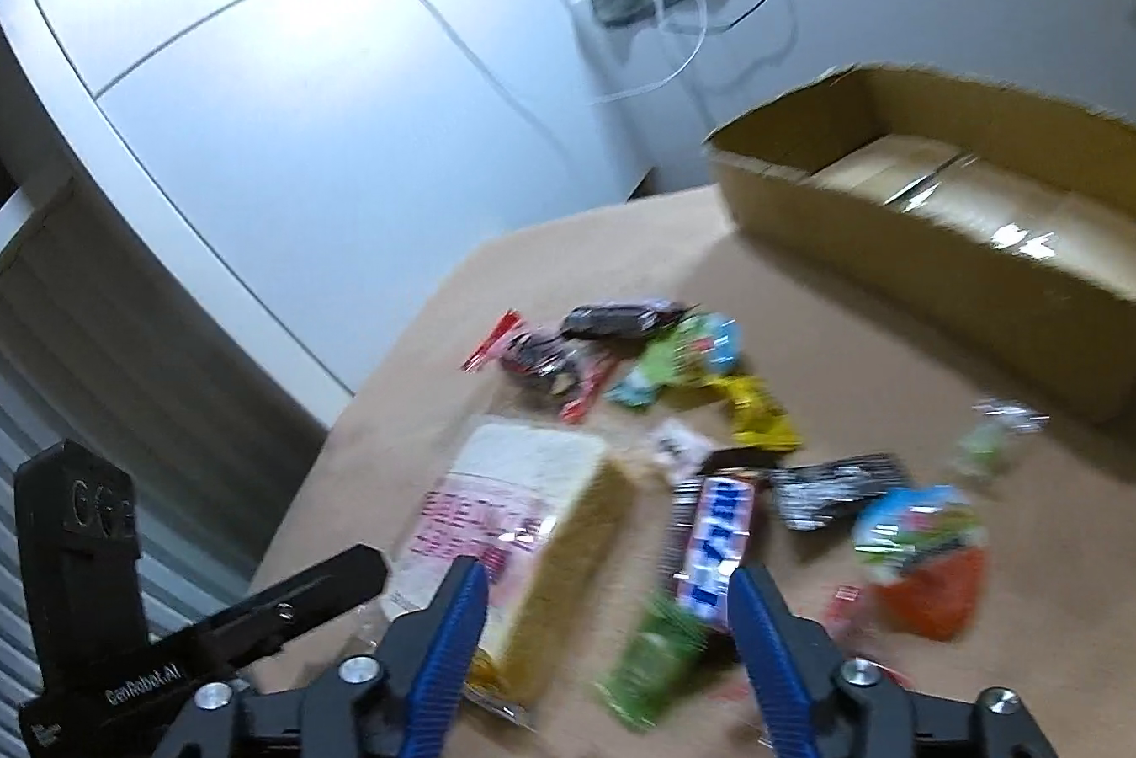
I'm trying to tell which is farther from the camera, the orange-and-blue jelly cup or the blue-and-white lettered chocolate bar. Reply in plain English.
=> Between the blue-and-white lettered chocolate bar and the orange-and-blue jelly cup, the one that lies farther from the camera is the blue-and-white lettered chocolate bar.
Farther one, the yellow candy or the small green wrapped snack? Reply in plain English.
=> Looking at the yellow candy and the small green wrapped snack, the one further back is the yellow candy.
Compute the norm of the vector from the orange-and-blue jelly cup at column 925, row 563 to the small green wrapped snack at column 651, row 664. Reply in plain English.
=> Measured in 3D, the distance from the orange-and-blue jelly cup to the small green wrapped snack is 9.0 cm.
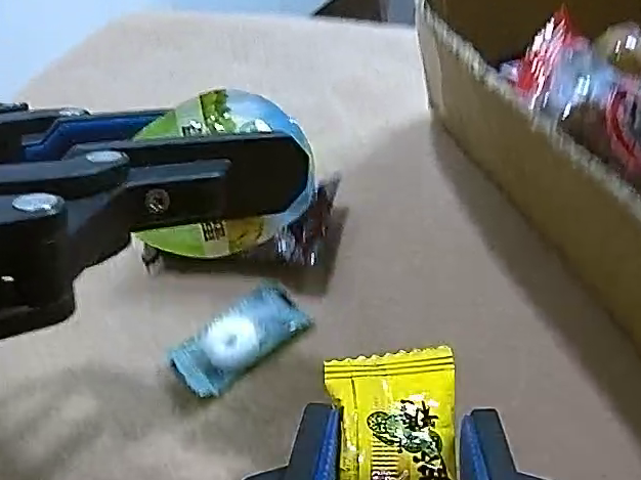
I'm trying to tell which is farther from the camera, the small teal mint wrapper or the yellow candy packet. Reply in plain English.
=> Between the yellow candy packet and the small teal mint wrapper, the one that lies farther from the camera is the small teal mint wrapper.
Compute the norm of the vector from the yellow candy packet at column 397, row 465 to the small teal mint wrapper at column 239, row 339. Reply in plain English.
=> Measured in 3D, the distance from the yellow candy packet to the small teal mint wrapper is 9.5 cm.
